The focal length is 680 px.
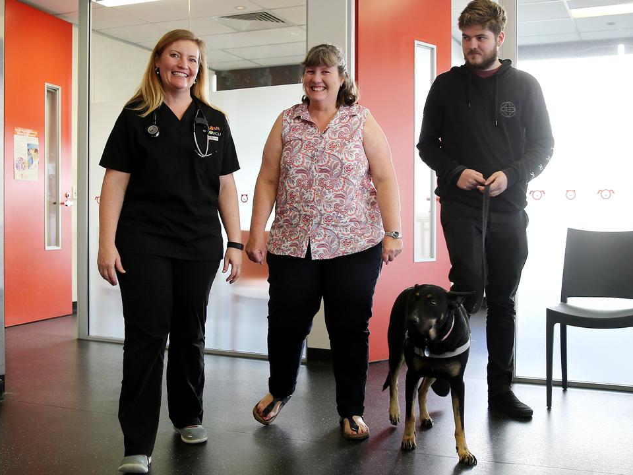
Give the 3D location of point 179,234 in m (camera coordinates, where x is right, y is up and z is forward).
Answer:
(-0.47, 0.01, 2.31)

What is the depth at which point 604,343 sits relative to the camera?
3.72 metres

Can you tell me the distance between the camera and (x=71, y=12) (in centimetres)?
616

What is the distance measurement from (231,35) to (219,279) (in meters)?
1.61

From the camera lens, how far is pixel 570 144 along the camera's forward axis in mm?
3750

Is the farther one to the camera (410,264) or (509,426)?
(410,264)

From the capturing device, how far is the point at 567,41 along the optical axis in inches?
146

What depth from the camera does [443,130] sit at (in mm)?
3091

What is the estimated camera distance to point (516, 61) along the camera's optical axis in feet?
12.5

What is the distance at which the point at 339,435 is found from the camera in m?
2.76

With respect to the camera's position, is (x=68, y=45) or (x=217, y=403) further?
(x=68, y=45)

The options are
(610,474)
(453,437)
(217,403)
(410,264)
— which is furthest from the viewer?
(410,264)

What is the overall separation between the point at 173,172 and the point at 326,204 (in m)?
0.61

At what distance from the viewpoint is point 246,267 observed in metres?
4.52

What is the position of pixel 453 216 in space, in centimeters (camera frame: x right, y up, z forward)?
(59, 9, 297)

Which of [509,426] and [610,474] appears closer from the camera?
[610,474]

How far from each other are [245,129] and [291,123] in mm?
1857

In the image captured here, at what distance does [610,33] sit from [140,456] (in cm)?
314

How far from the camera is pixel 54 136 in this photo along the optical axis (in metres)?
6.20

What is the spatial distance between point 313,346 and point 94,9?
9.49 feet

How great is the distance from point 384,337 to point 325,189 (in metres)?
2.05

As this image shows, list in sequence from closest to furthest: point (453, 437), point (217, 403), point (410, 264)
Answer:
1. point (453, 437)
2. point (217, 403)
3. point (410, 264)

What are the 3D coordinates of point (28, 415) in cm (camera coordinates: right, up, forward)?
(-129, -80, 303)
